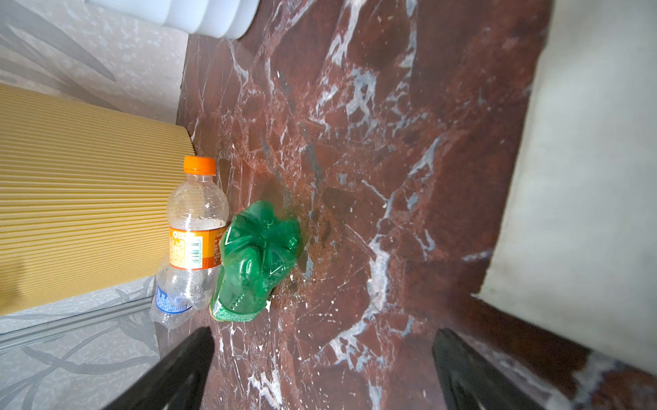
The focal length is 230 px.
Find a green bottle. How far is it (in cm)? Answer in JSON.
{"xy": [258, 244], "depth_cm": 15.6}
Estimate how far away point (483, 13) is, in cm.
9.2
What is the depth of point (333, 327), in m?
0.16
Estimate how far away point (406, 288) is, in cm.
12.0
